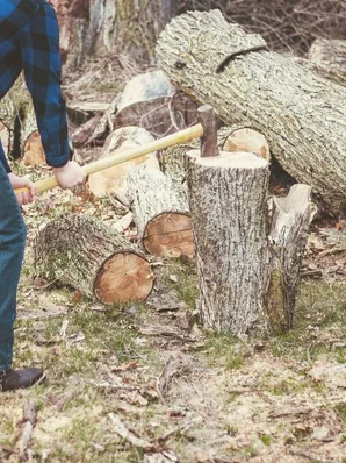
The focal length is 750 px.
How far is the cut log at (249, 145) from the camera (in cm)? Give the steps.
Edges: (223, 145), (271, 156)
Real span ≈ 38.5 cm
Span in pixels = √((271 - 223)² + (156 - 145)²) = 49 px
Distance from the camera = focal length × real span / span in pixels = 750 × 38.5 / 49 = 589.3 cm
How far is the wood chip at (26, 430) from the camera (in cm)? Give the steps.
Edges: (33, 401), (21, 459)
Real span ≈ 23.6 cm
Span in pixels = √((33 - 21)² + (459 - 401)²) = 59 px
Distance from the camera = focal length × real span / span in pixels = 750 × 23.6 / 59 = 300.0 cm
